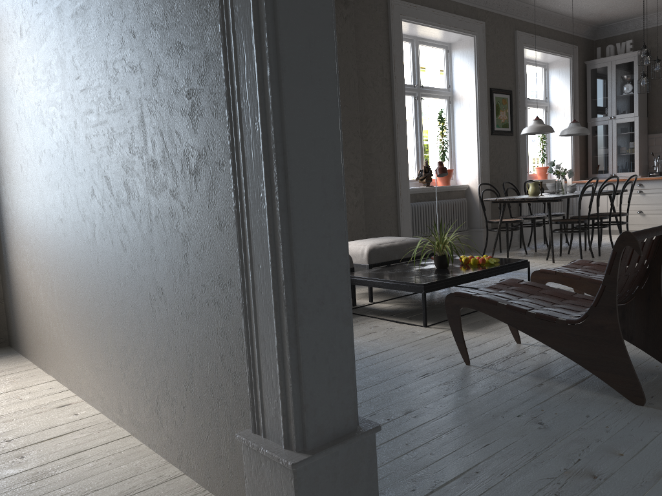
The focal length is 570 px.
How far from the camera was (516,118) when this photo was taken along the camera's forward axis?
8.02 metres

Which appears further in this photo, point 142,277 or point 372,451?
point 142,277

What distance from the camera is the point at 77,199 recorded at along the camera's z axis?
8.20ft

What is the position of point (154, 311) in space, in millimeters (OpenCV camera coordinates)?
(-705, 223, 2009)

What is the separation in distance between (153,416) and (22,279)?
1849 millimetres

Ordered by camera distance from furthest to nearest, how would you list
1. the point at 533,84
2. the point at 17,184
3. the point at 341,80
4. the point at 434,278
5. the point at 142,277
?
1. the point at 533,84
2. the point at 341,80
3. the point at 434,278
4. the point at 17,184
5. the point at 142,277

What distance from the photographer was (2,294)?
3.88 metres

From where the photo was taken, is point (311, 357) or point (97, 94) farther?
point (97, 94)

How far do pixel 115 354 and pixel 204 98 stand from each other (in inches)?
50.7

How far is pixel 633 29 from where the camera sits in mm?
9008

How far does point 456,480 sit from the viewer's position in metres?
1.83

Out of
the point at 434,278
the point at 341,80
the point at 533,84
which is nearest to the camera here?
the point at 434,278

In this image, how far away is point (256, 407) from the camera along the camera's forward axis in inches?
59.8

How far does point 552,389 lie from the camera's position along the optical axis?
2576 millimetres

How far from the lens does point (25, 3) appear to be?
8.98 ft

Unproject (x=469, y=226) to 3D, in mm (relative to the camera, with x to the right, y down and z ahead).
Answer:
(1524, -290, 7660)

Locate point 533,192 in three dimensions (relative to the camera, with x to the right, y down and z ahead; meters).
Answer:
(2.10, -0.66, 6.79)

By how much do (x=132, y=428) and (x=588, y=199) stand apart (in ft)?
27.0

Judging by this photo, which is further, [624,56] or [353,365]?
[624,56]

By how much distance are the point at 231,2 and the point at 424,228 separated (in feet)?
18.7

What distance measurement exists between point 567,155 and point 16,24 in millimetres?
8091

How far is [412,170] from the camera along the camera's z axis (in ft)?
40.9

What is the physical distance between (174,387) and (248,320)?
639mm
